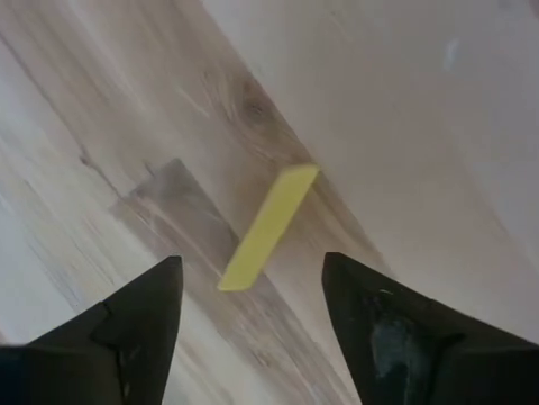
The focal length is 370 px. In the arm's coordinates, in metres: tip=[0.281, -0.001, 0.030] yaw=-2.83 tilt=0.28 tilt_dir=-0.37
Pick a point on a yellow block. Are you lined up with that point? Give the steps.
Yellow block: pixel (292, 185)
Where the gripper would land: (270, 236)
Gap right in the image ≈ 0.008 m
Gap up in the image ≈ 0.022 m
Image right, in the arm's axes = (cos(yaw), sin(yaw)) = (cos(-2.83), sin(-2.83)) = (-0.952, -0.307)
Image up, in the arm's axes = (-sin(yaw), cos(yaw)) = (0.307, -0.952)
Move = gap right * image right + gap up * image up = 0.008 * (-0.952, -0.307) + 0.022 * (0.307, -0.952) = (-0.001, -0.023) m
Target = tip + move = (0.281, -0.001) + (-0.001, -0.023) = (0.280, -0.024) m
Length of the move = sqrt((-0.001)^2 + (-0.023)^2) = 0.023 m
Lined up (within 0.02 m)? 0.023 >= 0.02, so no
